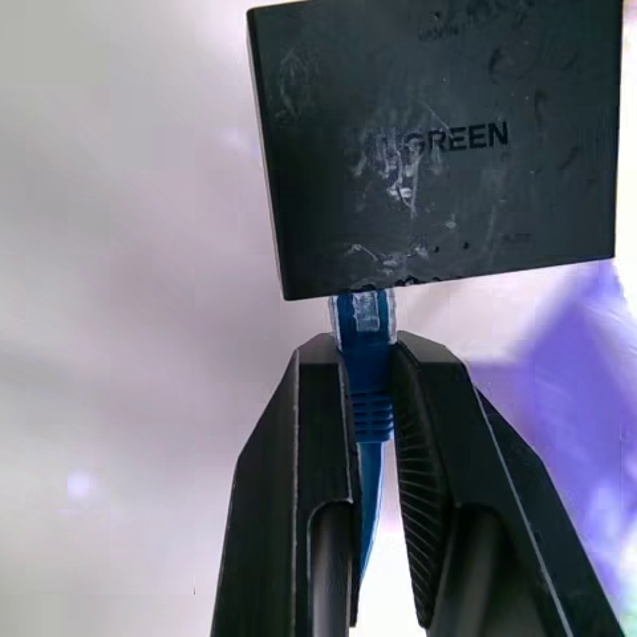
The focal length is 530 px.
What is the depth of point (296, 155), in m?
0.068
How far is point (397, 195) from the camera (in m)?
0.069
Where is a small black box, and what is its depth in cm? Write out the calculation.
Location: (441, 136)
Endpoints: (264, 154), (618, 110)
Span in the image = √((618 - 264)² + (154 - 110)²) = 357 px
Physical span ≈ 4.6 cm
Distance from the camera = focal length · physical span / span in the image = 530 · 4.6 / 357 = 6.8 cm
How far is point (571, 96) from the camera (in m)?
0.066
